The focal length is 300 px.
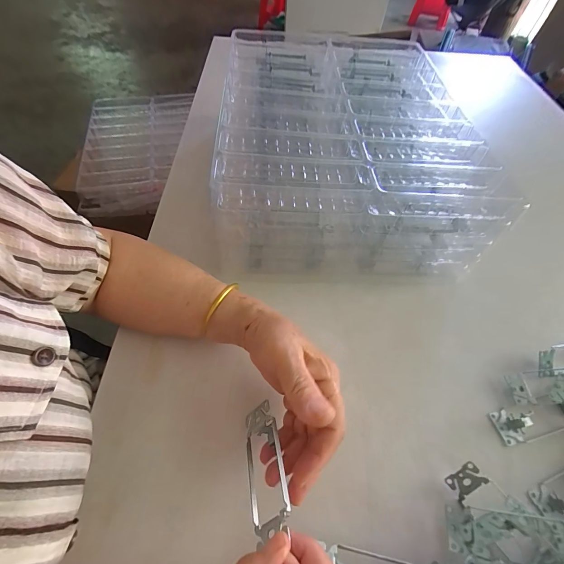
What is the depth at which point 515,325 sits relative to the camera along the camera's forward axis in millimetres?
393

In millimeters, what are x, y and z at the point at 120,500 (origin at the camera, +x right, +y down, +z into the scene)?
(-148, 200, 272)

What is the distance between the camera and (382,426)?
31.9 centimetres

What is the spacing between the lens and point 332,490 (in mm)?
282

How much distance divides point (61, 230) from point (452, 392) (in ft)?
1.425

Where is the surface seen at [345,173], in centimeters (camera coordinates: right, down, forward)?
(7.7, -13.3, 36.2)

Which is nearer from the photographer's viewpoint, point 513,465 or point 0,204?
point 0,204

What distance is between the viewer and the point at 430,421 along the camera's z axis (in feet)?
1.062

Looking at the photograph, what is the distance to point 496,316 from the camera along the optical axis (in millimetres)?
396

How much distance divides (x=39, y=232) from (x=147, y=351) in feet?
0.537

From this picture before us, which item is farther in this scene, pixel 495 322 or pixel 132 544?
pixel 495 322

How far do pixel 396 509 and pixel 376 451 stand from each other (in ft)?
0.158

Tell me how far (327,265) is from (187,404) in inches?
9.36

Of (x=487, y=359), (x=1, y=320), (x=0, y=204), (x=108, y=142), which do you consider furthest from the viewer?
(x=108, y=142)

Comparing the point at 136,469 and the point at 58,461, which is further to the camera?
the point at 136,469

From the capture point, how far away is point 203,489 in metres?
0.279

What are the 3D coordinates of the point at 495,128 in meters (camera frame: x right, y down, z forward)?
(0.477, -0.342, 0.661)

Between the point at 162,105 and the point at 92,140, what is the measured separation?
25.4 cm

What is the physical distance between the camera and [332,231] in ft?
1.139

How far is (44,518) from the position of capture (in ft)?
0.582

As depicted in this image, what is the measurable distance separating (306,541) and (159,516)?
0.508ft

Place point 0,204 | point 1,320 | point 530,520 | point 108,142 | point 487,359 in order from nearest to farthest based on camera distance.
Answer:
point 1,320
point 0,204
point 530,520
point 487,359
point 108,142

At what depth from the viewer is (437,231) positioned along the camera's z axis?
1.156ft
